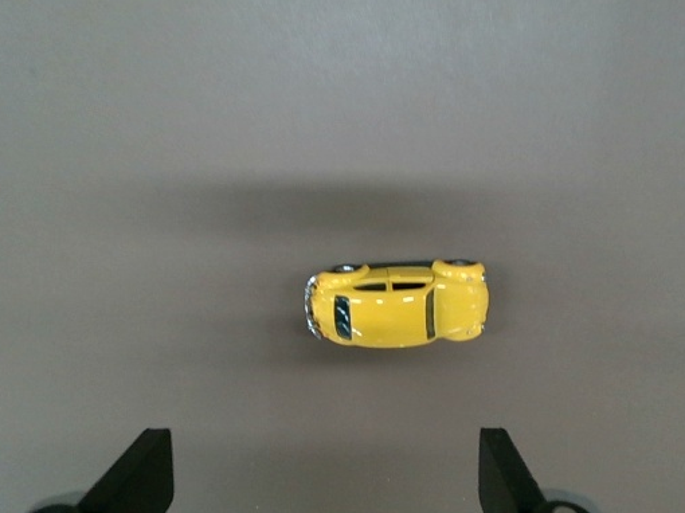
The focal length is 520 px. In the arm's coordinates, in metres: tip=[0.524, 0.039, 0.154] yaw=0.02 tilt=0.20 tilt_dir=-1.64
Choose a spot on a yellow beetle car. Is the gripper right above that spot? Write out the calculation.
Yellow beetle car: at (392, 302)
Where the gripper would land: (346, 276)
Error right in the picture ≈ 0.026 m
Error up in the picture ≈ -0.010 m
Picture right, in the arm's axes = (cos(yaw), sin(yaw)) = (cos(0.02), sin(0.02)) = (1.000, 0.020)
Picture up, in the arm's axes = (-sin(yaw), cos(yaw)) = (-0.020, 1.000)
Move = error right * picture right + error up * picture up = 0.026 * (1.000, 0.020) + (-0.010) * (-0.020, 1.000) = (0.026, -0.009) m
New position = tip + move = (0.524, 0.039) + (0.026, -0.009) = (0.550, 0.030) m
Distance to move = sqrt(0.026^2 + (-0.009)^2) = 0.028 m
Lined up (within 0.02 m)? 0.028 >= 0.02, so no
